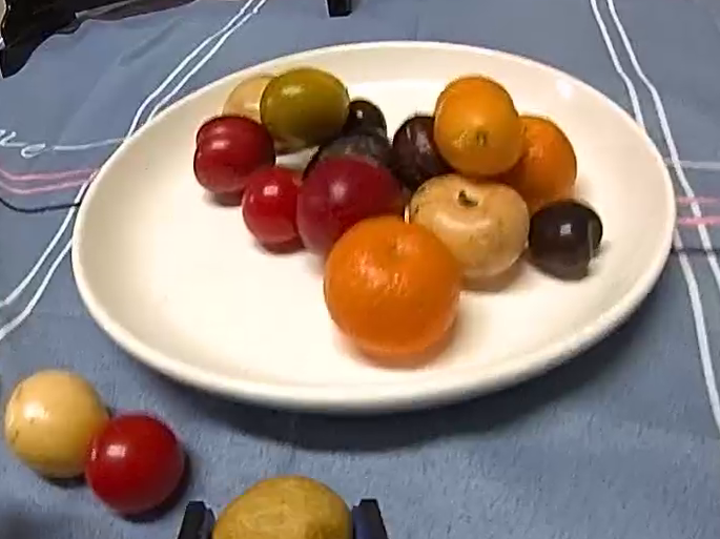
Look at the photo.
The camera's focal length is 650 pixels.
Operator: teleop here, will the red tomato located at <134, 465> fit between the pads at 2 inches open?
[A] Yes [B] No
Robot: A
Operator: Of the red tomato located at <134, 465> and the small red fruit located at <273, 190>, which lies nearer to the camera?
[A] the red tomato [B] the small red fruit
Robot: A
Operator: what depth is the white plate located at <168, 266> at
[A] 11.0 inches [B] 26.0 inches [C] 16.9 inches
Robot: A
